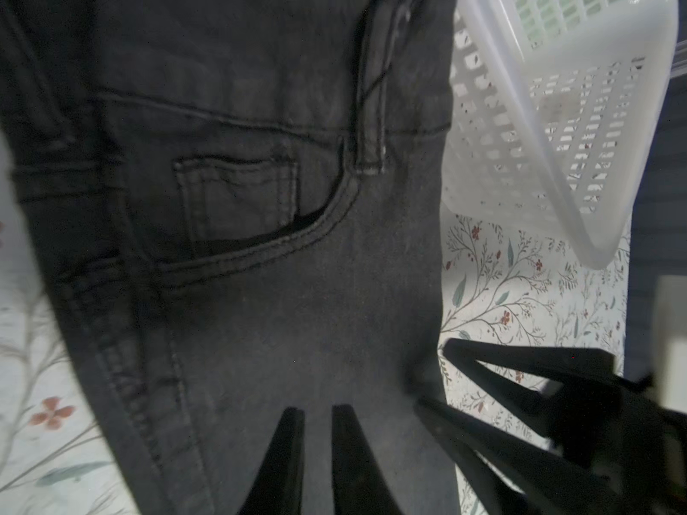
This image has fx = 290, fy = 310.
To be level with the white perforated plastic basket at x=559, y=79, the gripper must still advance 0.233 metres.
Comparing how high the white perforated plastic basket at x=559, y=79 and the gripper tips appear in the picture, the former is higher.
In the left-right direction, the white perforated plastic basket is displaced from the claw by 0.219 metres right.
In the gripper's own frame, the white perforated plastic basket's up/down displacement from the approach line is 0.104 metres up.
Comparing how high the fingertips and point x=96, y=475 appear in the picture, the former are higher.
